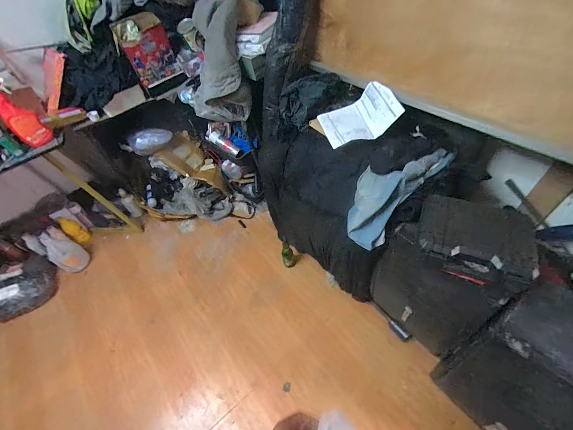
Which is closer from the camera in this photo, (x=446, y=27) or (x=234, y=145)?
(x=446, y=27)

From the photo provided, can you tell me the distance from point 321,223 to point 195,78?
3.072 ft

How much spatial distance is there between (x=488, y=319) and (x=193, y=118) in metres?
1.676

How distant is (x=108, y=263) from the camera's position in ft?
5.379

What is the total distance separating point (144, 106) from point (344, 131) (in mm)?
1064

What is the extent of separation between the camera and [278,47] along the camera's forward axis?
3.677ft

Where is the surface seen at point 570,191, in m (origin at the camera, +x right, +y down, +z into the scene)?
(1.043, -0.086, 1.009)

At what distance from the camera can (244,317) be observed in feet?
4.408

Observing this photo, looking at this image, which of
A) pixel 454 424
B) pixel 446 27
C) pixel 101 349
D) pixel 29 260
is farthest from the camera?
pixel 29 260

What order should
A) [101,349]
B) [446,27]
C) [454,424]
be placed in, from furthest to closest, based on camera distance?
[101,349]
[454,424]
[446,27]

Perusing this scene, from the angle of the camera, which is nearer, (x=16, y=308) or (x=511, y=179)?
(x=511, y=179)

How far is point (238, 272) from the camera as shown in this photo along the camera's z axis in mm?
1530

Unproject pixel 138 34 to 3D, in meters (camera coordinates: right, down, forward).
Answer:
(-0.658, -0.804, 1.229)

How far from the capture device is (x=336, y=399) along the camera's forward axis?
1140 mm

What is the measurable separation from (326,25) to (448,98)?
21.81 inches

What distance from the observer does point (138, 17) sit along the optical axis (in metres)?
1.208

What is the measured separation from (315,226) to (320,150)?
375mm

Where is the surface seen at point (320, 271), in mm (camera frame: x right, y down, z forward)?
(184, 304, 1504)

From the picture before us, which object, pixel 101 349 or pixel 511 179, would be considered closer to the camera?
pixel 511 179

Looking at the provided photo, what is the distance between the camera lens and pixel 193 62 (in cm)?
133.0

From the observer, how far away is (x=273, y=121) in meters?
1.316

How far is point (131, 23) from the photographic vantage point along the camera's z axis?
3.984ft

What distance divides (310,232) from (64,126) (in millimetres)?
1246
